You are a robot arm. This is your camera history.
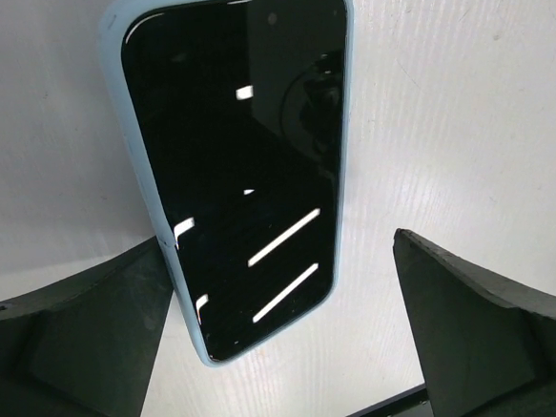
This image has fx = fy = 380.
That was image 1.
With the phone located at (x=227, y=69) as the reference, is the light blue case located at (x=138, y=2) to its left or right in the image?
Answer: Left.
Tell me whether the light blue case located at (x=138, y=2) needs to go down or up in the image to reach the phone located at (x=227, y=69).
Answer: Down.
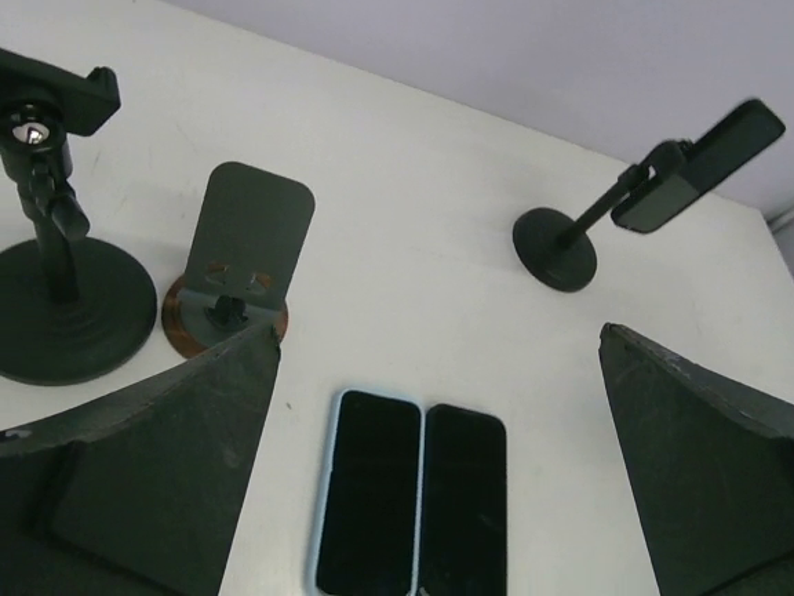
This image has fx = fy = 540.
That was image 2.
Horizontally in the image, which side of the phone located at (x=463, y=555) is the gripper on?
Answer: Left.
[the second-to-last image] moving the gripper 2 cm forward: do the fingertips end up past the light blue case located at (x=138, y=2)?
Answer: Yes.
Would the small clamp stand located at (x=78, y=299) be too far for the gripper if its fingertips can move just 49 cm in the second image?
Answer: No.
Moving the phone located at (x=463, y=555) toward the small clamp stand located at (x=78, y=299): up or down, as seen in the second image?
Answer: Up.
